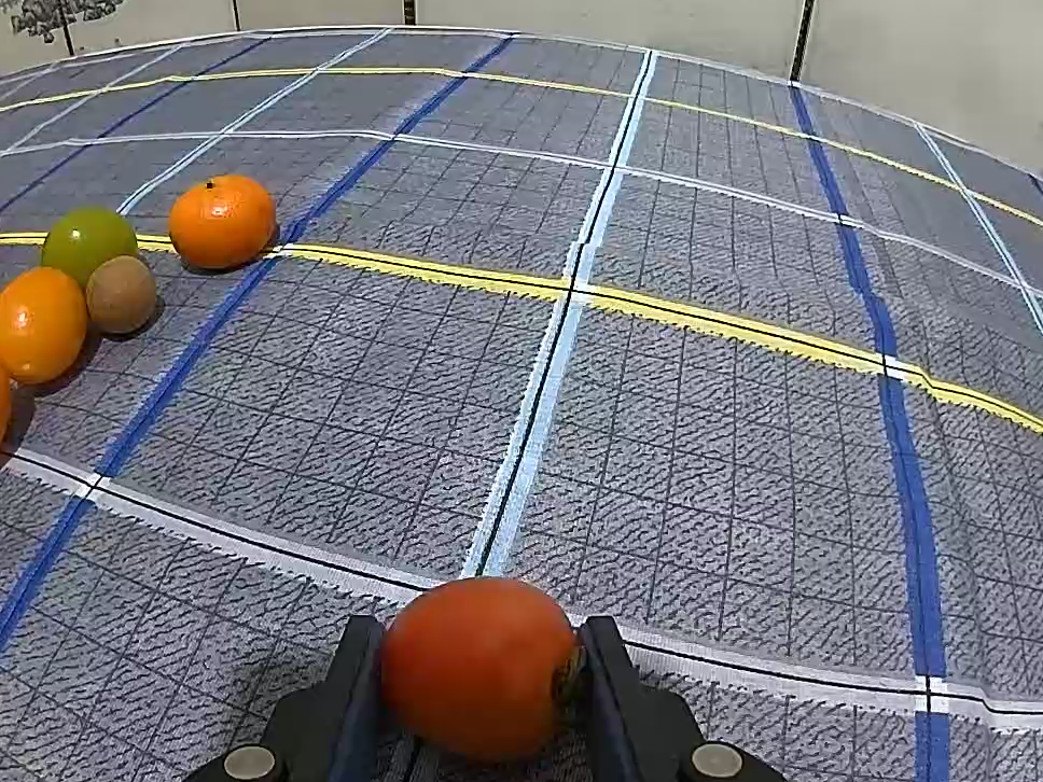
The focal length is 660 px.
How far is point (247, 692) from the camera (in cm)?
12.2
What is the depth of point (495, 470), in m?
0.157
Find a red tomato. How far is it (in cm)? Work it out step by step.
Position in the image: (480, 656)
Endpoints: (383, 645), (563, 684)
Size in pixels = √((563 − 383)² + (684 − 645)²) = 184 px
Real size ≈ 3.0 cm
Depth = focal length × real size ÷ size in pixels = 660 × 3.0 ÷ 184 = 10.8 cm
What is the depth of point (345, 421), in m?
0.168
